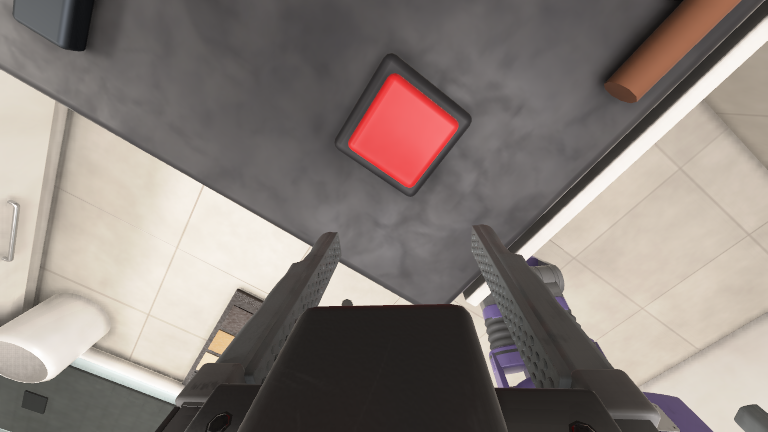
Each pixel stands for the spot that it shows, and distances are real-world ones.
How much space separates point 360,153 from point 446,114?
59 mm

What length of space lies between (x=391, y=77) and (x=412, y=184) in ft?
0.219

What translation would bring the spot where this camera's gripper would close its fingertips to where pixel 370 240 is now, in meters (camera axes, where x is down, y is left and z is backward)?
(0.006, 0.024, -0.066)

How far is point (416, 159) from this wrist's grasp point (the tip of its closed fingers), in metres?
0.054

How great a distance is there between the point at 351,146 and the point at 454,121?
67 millimetres

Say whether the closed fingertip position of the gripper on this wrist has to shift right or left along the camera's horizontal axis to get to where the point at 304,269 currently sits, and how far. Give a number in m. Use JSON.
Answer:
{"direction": "left", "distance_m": 0.050}

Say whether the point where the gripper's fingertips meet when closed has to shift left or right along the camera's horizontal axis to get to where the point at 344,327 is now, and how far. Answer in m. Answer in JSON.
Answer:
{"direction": "left", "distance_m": 0.019}

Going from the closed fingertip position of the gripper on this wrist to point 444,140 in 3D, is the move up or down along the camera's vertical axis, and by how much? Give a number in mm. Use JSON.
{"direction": "up", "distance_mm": 63}

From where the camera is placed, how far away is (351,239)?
23.3cm

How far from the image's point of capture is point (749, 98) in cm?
89.0

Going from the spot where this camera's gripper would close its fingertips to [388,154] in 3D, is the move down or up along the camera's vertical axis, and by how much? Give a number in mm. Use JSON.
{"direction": "up", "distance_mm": 55}

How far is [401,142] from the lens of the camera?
0.562ft

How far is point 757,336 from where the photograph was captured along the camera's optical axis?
56.08 inches

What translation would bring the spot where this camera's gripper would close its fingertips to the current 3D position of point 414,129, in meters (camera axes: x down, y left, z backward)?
(-0.069, -0.007, 0.000)

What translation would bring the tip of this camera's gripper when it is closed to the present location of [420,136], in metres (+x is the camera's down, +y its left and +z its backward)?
(-0.066, -0.011, -0.002)

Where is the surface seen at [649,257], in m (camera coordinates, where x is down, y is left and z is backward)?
(0.204, -1.302, -1.320)

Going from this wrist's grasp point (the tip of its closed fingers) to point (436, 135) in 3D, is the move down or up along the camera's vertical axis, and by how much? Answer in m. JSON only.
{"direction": "up", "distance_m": 0.066}

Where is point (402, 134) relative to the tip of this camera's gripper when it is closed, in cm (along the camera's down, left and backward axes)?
(-6.7, 0.1, -0.2)

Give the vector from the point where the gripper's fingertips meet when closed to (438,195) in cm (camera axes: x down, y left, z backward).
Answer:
(-3.2, -3.1, -4.8)

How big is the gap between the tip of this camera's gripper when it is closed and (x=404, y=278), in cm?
9.2
